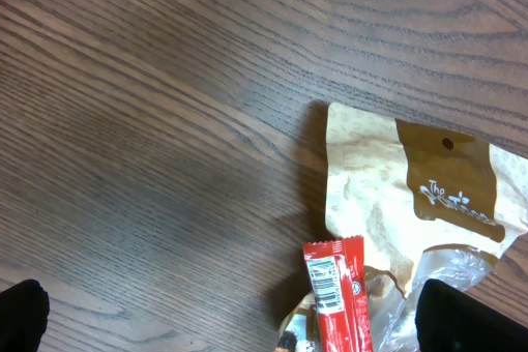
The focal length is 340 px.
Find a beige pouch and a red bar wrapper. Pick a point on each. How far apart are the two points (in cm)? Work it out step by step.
Beige pouch: pixel (429, 188), depth ≈ 18.7 cm
Red bar wrapper: pixel (332, 257), depth ≈ 18.8 cm
Offset across the image ≈ 6.6 cm
Depth offset = 18.8 − 18.7 = 0.1 cm
Straight-line distance = √(offset across the image² + depth offset²) = √(6.6² + 0.1²) = 6.6 cm
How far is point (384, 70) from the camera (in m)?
0.210
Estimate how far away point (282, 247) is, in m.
0.234
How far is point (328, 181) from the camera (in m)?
0.190
